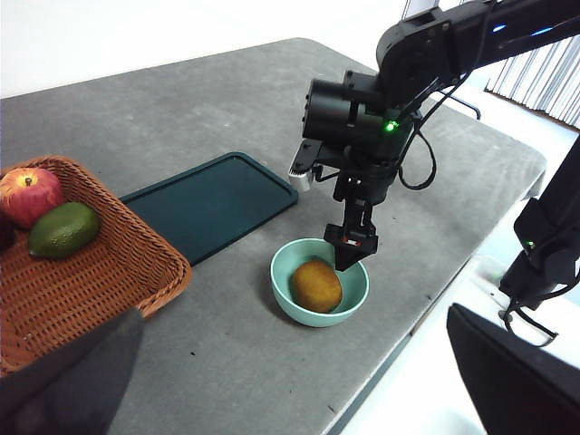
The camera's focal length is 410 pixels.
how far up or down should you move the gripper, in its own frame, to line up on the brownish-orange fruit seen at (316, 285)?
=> The TCP, moving up or down in the gripper frame to center on the brownish-orange fruit seen at (316, 285), needs to go 17.8 centimeters down.
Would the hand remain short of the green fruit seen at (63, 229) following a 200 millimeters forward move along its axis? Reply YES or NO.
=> YES.
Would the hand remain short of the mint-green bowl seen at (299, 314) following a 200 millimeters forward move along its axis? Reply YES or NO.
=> YES.
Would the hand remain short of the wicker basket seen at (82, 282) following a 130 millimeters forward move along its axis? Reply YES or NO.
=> YES.
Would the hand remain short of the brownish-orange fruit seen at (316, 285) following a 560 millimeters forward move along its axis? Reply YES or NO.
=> NO.
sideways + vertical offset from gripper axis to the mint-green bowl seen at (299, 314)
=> The alignment correction needed for the mint-green bowl seen at (299, 314) in the gripper's frame is 0.2 centimeters to the right and 19.2 centimeters down.
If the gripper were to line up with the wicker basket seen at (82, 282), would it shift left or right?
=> In the photo, the wicker basket seen at (82, 282) is found to the left of the gripper.
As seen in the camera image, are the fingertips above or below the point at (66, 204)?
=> In the camera image, the fingertips are below the point at (66, 204).
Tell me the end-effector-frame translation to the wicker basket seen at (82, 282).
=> The hand-frame displacement from the fingertips to the wicker basket seen at (82, 282) is 24.9 centimeters to the left, 16.7 centimeters down and 31.8 centimeters forward.
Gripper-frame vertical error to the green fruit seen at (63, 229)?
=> The up/down move of the end effector in its own frame that lines it up with the green fruit seen at (63, 229) is 10.7 centimeters down.
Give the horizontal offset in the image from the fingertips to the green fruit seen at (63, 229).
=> The left/right gap between the gripper fingers and the green fruit seen at (63, 229) measures 26.7 centimeters to the left.
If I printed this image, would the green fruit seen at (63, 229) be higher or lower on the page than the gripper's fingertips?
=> In the image, the green fruit seen at (63, 229) appears higher than the gripper's fingertips.
